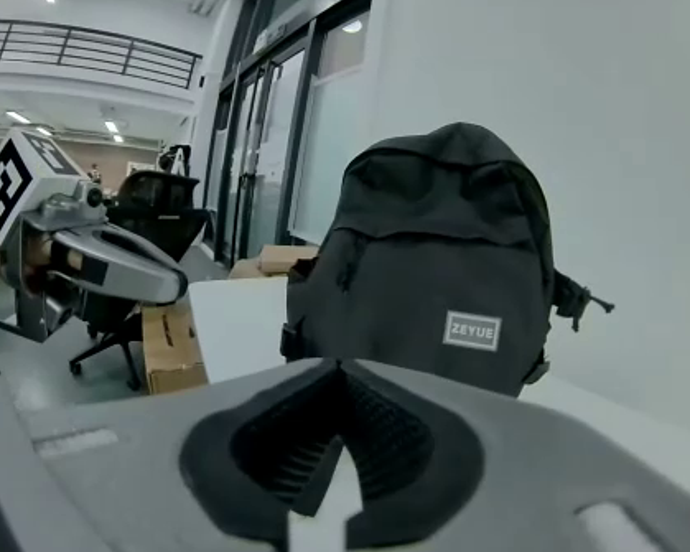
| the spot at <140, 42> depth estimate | 2.46 m |
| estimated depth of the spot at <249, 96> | 2.45 m |
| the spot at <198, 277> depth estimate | 2.49 m |
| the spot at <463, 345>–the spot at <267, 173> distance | 2.38 m |
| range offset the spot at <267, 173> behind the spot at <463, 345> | 1.97 m |
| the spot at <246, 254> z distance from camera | 2.62 m |
